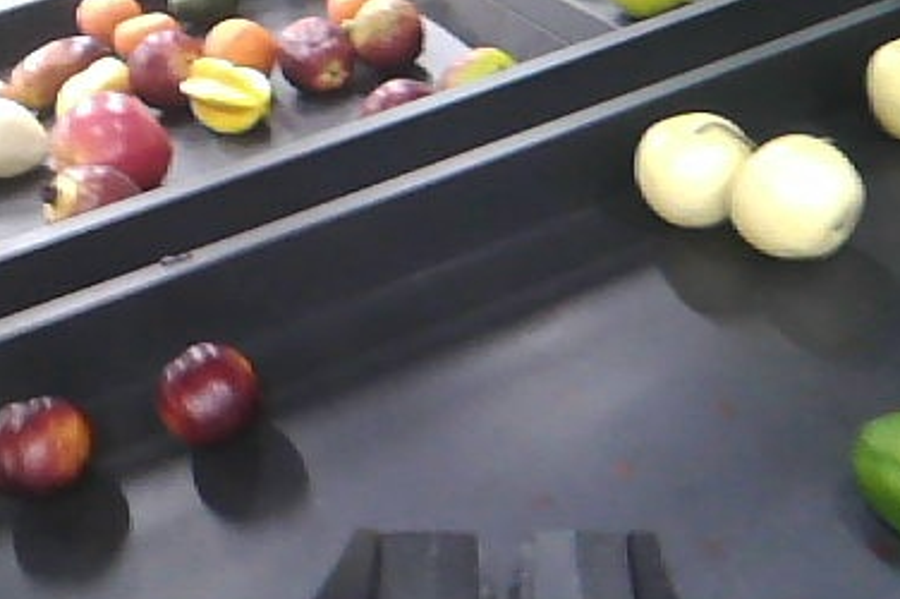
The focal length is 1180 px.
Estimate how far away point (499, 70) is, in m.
1.02
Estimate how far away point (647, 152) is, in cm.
85.1
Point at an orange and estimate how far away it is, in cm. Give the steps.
Location: (235, 39)
Endpoints: (209, 32), (276, 50)
Span in pixels = sqrt((276 - 209)^2 + (50 - 32)^2) = 69 px
Real span ≈ 7.1 cm
Distance = focal length * real span / span in pixels = 1180 * 7.1 / 69 = 121.4 cm
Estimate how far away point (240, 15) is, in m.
1.51
